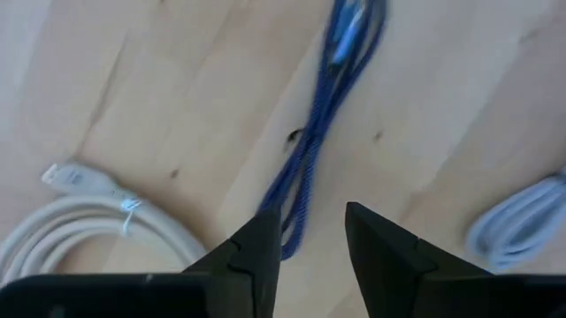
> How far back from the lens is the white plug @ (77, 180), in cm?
Close to 16.9 centimeters.
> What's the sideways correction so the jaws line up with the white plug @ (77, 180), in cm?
Roughly 13.4 centimeters to the left.
